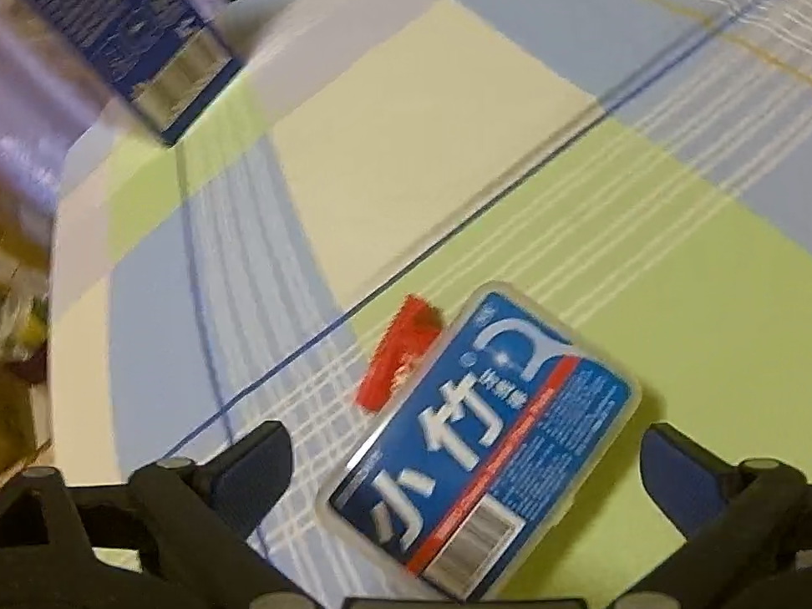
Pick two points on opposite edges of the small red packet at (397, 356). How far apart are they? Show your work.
True size ≈ 4.7 cm
Endpoints: (365, 409), (430, 305)
Size in pixels = √((430 - 365)² + (409 - 305)²) = 123 px
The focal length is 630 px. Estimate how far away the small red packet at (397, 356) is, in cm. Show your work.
Depth = focal length · true size / size in pixels = 630 · 4.7 / 123 = 24.1 cm
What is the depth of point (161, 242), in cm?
36.3
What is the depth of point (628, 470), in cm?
17.8
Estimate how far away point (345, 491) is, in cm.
15.5
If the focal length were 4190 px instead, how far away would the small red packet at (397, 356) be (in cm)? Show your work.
Depth = focal length · true size / size in pixels = 4190 · 4.7 / 123 = 160.1 cm
